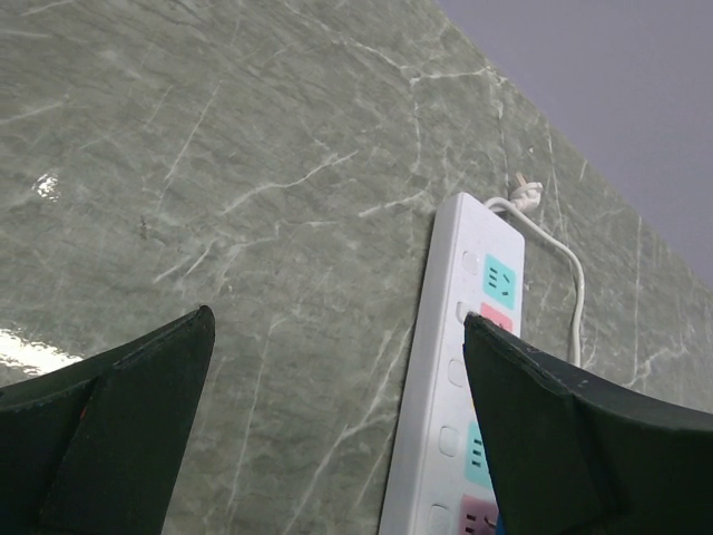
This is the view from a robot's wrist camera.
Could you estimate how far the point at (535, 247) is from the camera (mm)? 448 mm
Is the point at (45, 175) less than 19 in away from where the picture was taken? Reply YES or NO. YES
